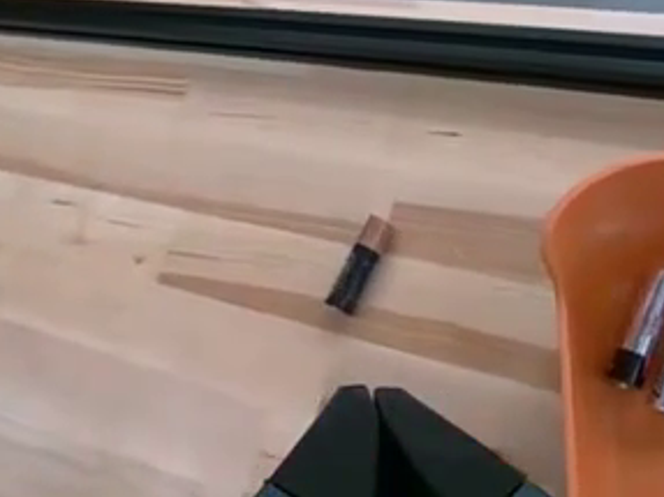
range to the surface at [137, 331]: 399 mm.
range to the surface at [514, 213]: 350 mm.
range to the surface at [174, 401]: 377 mm.
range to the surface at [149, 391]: 384 mm.
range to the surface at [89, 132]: 460 mm.
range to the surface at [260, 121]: 417 mm.
